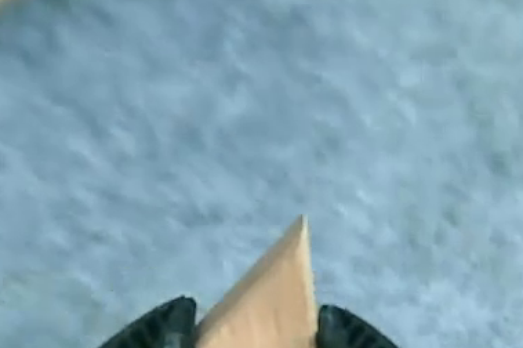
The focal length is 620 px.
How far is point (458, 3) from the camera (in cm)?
14.0
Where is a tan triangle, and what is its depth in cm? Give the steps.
Pixel: (255, 344)
Edges: (198, 340), (316, 326)
Apparent size = sqrt((316 - 198)^2 + (340 - 326)^2) = 119 px
True size: about 2.2 cm
Distance from the camera = focal length * true size / apparent size = 620 * 2.2 / 119 = 11.5 cm
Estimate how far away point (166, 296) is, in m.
0.161
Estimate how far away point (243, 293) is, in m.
0.113
